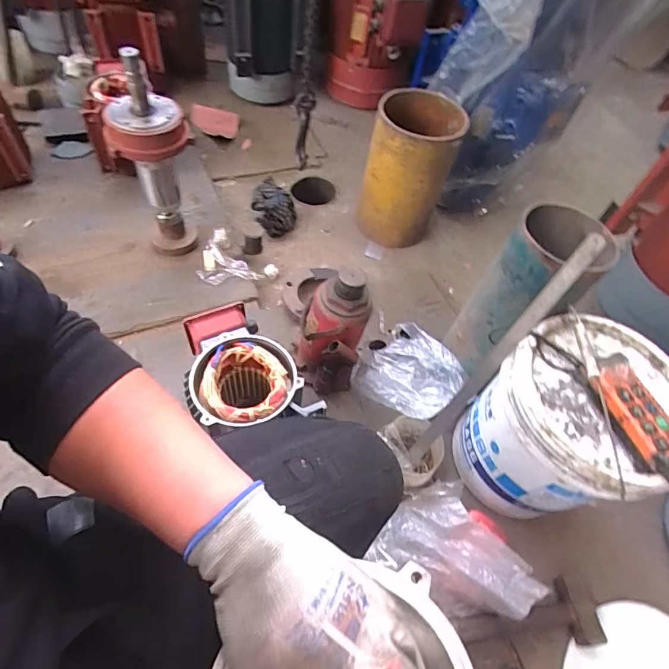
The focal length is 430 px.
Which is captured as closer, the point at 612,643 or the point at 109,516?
the point at 109,516

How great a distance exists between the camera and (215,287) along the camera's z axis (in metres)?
1.04

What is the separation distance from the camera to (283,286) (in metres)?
1.10

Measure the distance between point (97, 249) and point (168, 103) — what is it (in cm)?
40.7

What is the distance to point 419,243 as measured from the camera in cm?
129.7

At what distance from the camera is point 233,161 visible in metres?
1.31

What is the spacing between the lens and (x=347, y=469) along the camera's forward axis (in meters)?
0.46

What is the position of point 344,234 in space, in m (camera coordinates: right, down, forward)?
(0.030, -0.289, 1.250)

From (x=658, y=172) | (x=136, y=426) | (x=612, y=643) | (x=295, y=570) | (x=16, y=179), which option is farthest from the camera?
(x=16, y=179)

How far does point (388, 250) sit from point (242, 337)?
65.8cm

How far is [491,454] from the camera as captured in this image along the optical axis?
749mm

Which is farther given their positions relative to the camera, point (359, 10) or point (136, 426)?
point (359, 10)

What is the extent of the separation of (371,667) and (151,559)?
0.21 metres

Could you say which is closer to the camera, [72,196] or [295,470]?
[295,470]

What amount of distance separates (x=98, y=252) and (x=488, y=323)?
0.91 m

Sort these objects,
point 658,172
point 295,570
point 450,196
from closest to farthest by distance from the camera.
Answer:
1. point 295,570
2. point 658,172
3. point 450,196

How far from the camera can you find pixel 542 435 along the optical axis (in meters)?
0.60

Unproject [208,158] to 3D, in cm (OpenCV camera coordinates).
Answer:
(-37.9, -52.7, 130.1)

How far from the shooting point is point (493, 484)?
31.12 inches

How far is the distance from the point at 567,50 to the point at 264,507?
4.051 ft

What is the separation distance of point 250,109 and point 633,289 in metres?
1.38

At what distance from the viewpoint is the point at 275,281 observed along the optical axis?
1104 millimetres

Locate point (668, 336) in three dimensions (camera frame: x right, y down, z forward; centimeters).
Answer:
(81.0, 0.5, 105.2)
